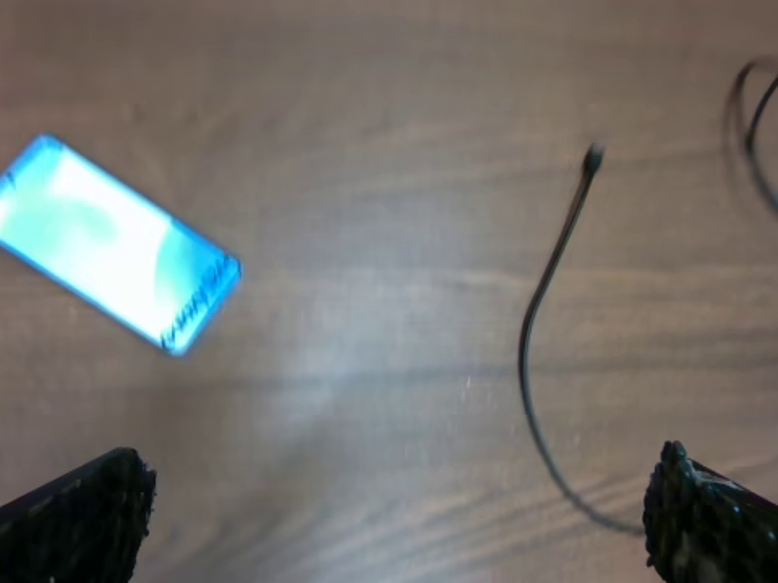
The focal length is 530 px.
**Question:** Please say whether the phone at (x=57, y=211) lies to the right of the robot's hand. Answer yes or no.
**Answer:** no

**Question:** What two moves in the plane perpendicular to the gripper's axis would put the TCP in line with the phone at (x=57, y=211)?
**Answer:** 22.6 centimeters left; 2.9 centimeters down

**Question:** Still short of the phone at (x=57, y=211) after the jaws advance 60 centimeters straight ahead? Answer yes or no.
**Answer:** no

